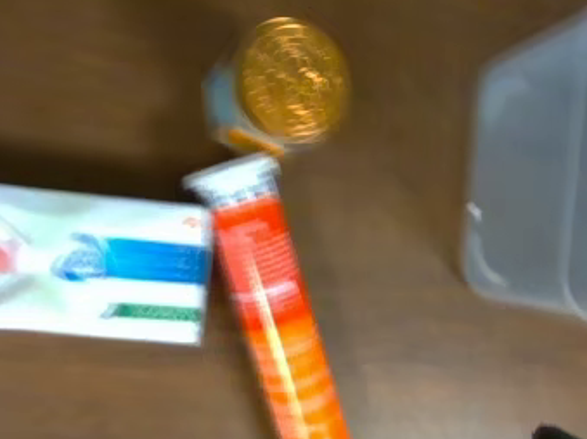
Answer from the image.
Q1. is the small gold-lidded jar near (277,87) over 0.03m wide
Options: No | Yes
A1. Yes

Q2. How far from the small gold-lidded jar near (277,87) is the orange tube near (234,185)?
Options: 0.022m | 0.113m | 0.066m | 0.038m
A2. 0.038m

Q3. From where this photo was taken, how far away is the orange tube near (234,185)?
Options: 0.208m | 0.116m
A3. 0.208m

